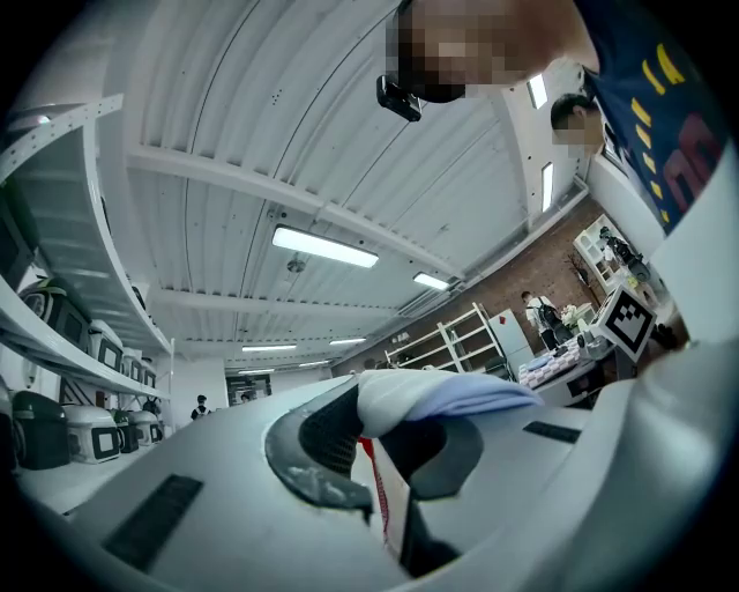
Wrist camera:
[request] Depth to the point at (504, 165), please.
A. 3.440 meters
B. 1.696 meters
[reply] B
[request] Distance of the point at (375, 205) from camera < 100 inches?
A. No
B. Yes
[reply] B
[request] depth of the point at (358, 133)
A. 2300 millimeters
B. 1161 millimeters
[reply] B
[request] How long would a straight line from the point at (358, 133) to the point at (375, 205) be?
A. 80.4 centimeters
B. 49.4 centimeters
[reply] A
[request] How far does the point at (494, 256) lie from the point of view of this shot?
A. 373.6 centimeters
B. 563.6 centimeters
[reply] A
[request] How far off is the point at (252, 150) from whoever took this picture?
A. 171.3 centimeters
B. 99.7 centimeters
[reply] B
